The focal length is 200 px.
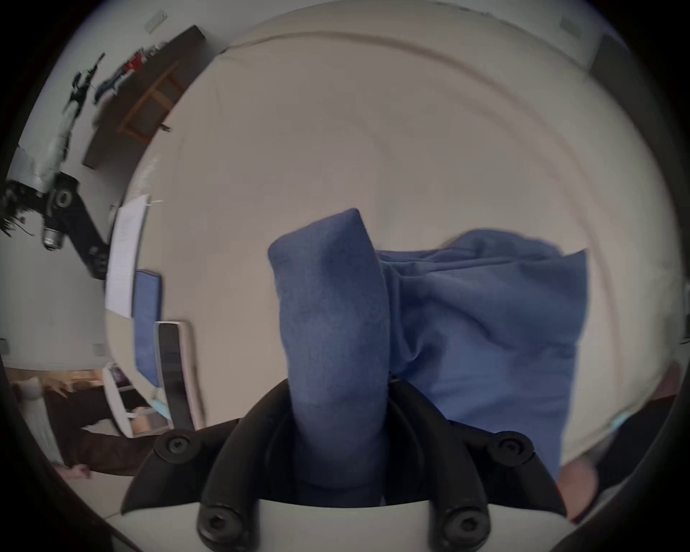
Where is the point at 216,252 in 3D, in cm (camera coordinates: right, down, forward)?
(-12.4, -2.4, 17.1)

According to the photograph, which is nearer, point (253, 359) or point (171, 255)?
point (253, 359)

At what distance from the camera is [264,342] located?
0.510 ft

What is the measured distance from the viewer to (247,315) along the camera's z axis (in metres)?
0.16

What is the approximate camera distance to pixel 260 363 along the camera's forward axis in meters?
0.15

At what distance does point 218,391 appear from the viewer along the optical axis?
15.8 centimetres

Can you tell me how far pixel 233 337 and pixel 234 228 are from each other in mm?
100

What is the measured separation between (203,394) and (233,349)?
78mm

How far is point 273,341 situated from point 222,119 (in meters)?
0.32

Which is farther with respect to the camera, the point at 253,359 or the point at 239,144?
the point at 239,144

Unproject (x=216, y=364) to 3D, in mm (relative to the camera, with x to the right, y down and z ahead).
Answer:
(-123, 84, 159)

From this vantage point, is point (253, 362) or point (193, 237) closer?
point (253, 362)

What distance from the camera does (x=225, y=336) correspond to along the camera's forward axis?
0.527 ft

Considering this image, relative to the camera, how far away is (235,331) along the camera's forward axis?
160mm

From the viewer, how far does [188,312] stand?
0.17 m

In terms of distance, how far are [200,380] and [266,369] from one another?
0.302ft

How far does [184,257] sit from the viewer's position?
0.582ft

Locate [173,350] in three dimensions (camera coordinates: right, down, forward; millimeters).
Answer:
(-194, 83, 167)

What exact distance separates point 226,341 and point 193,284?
0.232 feet

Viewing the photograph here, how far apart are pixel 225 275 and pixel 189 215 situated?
0.324 ft

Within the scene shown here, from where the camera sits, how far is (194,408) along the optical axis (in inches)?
6.07
